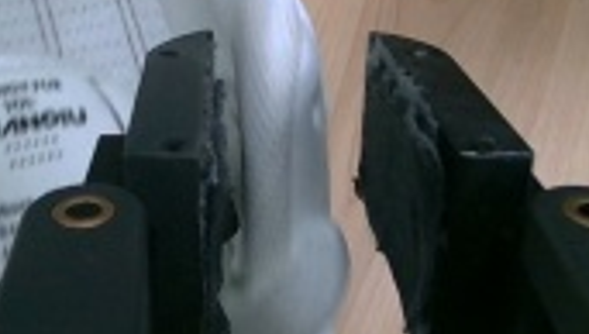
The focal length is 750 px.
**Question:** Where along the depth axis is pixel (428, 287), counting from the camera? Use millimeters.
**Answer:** 84

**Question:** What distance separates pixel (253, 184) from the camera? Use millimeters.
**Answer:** 93

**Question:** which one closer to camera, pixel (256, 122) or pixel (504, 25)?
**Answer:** pixel (256, 122)

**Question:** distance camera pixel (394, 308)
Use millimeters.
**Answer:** 206

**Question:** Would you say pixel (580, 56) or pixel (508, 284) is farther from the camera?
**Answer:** pixel (580, 56)

